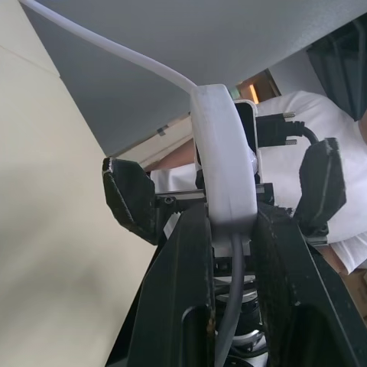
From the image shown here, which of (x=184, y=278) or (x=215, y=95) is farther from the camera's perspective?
(x=215, y=95)

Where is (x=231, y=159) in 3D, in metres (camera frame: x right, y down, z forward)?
(0.014, -0.007, 0.089)

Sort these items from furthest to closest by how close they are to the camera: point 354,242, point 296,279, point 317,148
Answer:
point 354,242 > point 317,148 > point 296,279

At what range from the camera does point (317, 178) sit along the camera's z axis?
0.391 ft

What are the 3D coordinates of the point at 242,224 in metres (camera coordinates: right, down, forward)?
(0.017, 0.012, 0.087)

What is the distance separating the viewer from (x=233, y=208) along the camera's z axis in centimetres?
8.6

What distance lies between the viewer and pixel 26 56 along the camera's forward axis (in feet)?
1.470

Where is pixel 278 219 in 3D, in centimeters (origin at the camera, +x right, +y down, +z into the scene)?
(2.5, 0.9, 7.7)

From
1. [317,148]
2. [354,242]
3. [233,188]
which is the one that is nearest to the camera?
[233,188]

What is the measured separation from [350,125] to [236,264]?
0.841 metres

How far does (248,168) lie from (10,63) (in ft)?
1.352

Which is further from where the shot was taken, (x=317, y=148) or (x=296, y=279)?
(x=317, y=148)

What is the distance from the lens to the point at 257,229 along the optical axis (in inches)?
3.36

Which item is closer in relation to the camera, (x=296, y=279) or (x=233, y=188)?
(x=296, y=279)

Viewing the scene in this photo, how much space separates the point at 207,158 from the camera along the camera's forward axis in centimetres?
9.0

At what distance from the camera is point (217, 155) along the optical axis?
8.9cm

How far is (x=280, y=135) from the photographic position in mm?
195

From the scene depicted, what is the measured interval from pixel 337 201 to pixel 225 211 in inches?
2.25

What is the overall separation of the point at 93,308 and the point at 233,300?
27.0cm

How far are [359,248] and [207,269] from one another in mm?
905

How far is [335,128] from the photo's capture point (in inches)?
30.62

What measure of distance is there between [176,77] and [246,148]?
0.047 meters

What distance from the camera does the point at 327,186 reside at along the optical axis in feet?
0.374
